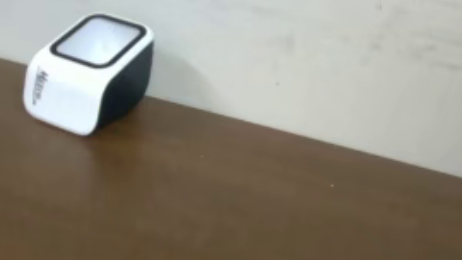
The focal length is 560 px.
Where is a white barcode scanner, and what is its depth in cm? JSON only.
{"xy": [86, 82], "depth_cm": 52.6}
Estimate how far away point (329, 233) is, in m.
0.468
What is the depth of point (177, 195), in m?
0.480
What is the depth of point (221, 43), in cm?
61.8
